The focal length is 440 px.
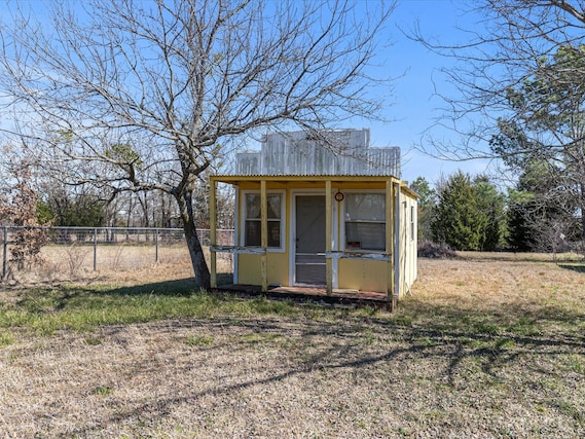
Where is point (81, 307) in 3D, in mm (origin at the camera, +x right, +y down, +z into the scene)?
(-3512, 1474, 7397)

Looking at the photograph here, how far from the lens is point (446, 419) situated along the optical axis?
320 centimetres

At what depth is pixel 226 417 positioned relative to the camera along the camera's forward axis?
3.24 meters

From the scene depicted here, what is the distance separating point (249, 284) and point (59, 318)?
3.47 meters

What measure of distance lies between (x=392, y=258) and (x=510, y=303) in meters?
2.65

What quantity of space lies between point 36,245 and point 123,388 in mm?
9296

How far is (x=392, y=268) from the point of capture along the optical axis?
7.10m

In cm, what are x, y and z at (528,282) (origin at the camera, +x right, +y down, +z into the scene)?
(586, 155, 1088)

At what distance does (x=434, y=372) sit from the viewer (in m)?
4.17

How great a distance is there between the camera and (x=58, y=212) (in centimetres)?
2373

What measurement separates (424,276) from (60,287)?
913 cm

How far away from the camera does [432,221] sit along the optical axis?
85.7 ft

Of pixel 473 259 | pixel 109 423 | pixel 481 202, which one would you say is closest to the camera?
pixel 109 423

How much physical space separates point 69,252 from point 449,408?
1090 centimetres

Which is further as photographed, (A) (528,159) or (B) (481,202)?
(B) (481,202)

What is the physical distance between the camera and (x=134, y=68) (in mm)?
7203

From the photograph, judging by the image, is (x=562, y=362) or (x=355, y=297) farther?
(x=355, y=297)

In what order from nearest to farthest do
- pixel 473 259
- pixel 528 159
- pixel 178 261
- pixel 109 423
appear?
pixel 109 423, pixel 528 159, pixel 178 261, pixel 473 259

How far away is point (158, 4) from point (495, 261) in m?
15.8

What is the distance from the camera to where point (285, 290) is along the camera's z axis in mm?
8057

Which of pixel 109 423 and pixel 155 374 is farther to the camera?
pixel 155 374

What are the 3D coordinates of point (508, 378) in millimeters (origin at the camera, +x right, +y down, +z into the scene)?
(1968, 1452, 4003)

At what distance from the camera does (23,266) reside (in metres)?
11.2
